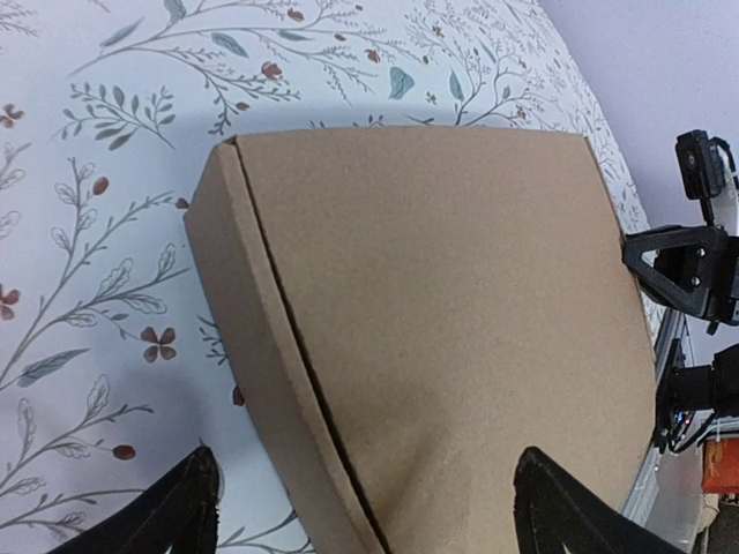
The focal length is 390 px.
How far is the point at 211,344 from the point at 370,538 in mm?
88

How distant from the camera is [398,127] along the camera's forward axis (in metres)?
0.136

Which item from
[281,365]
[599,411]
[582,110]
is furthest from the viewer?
[582,110]

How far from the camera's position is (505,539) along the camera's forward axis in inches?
4.55

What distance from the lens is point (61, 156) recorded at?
0.118 metres

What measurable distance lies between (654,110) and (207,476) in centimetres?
69.7

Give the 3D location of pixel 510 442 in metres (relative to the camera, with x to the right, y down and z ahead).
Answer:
(0.053, 0.062, 0.128)

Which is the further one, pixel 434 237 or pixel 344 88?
pixel 344 88

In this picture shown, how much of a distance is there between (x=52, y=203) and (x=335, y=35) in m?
0.184

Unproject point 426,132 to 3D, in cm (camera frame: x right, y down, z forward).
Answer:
(2.3, -5.4, 14.4)

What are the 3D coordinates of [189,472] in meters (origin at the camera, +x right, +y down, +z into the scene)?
(-0.040, 0.046, 0.076)

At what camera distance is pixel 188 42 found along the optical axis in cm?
15.8

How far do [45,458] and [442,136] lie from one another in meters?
0.191

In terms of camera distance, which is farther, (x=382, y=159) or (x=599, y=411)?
(x=599, y=411)

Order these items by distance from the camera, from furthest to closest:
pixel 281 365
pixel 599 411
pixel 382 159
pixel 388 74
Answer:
pixel 388 74, pixel 599 411, pixel 382 159, pixel 281 365

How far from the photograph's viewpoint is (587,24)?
493 millimetres

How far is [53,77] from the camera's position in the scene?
0.118 m

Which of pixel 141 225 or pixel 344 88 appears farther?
pixel 344 88

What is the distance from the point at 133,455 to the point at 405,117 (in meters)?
0.224

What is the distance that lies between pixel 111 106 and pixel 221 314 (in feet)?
0.335

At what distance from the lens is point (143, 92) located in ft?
0.463

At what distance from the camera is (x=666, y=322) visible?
18.21 inches

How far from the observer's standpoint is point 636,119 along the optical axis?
1.628 feet
